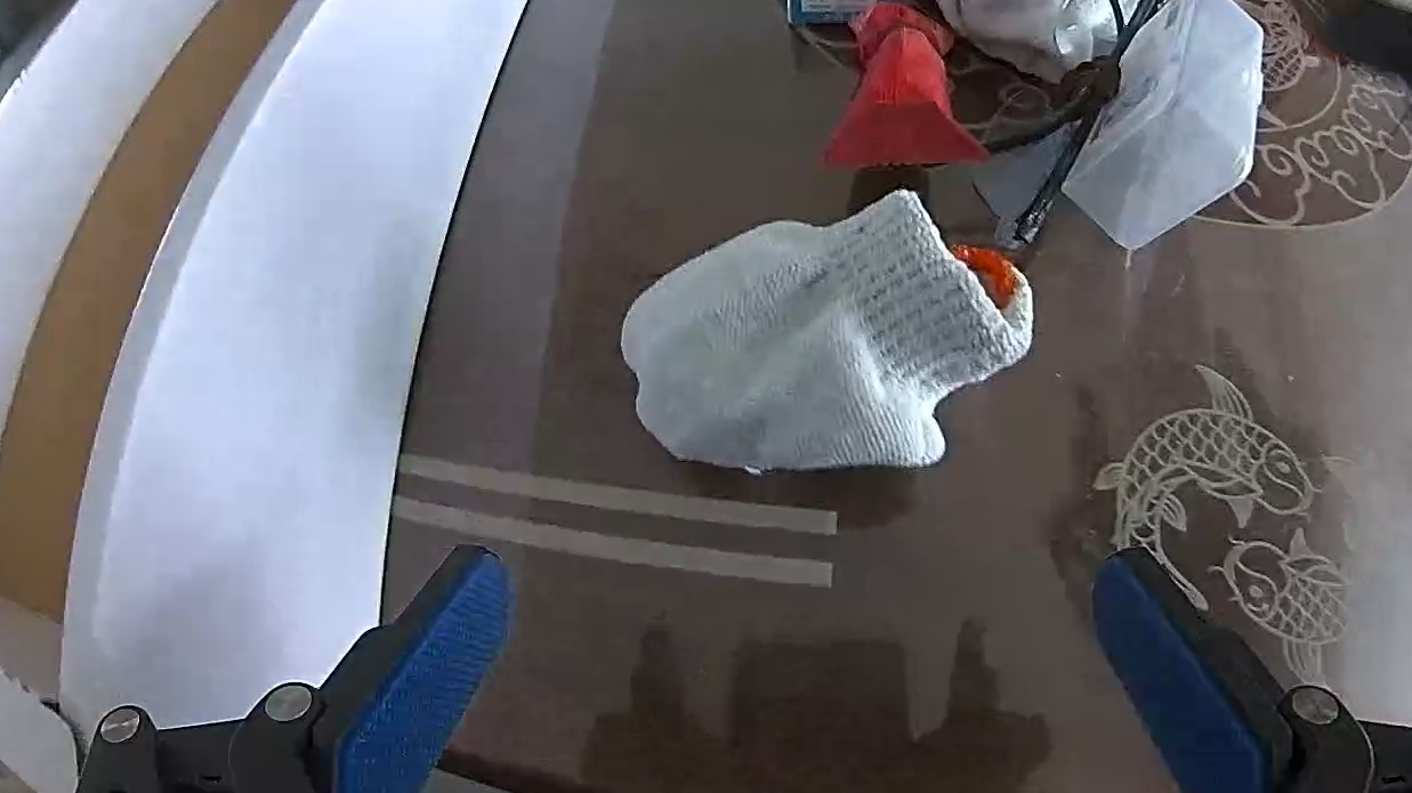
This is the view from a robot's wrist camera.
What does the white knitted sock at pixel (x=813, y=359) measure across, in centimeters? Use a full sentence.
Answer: Side to side, the width of the white knitted sock at pixel (x=813, y=359) is about 5.9 cm.
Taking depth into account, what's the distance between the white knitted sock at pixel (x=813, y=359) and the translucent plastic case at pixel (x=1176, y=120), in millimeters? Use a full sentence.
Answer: The white knitted sock at pixel (x=813, y=359) and the translucent plastic case at pixel (x=1176, y=120) are 119 mm apart.
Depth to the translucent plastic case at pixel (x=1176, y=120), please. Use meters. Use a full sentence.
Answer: From the lens, the translucent plastic case at pixel (x=1176, y=120) is about 0.162 m away.
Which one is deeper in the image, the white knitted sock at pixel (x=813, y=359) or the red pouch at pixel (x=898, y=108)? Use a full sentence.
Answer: Between the red pouch at pixel (x=898, y=108) and the white knitted sock at pixel (x=813, y=359), the greater distance from the camera belongs to the red pouch.
